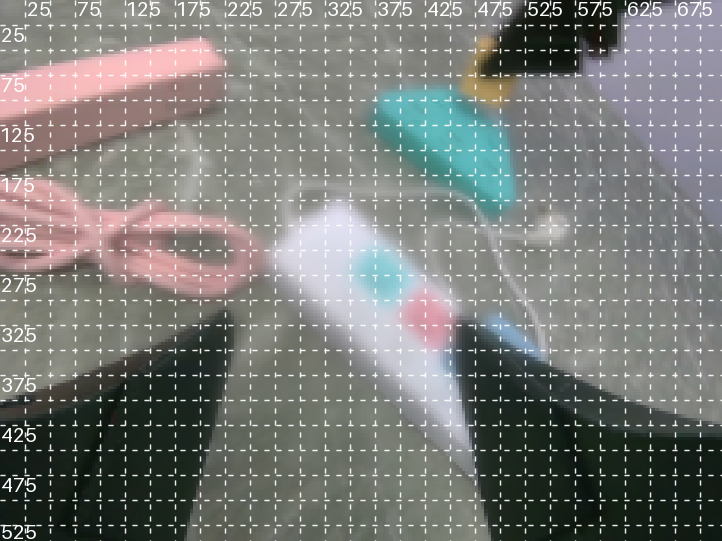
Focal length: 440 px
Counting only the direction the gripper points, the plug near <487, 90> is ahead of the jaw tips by 11.1 inches.
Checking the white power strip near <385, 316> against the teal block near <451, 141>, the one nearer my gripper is the white power strip.
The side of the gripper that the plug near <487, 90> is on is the right.
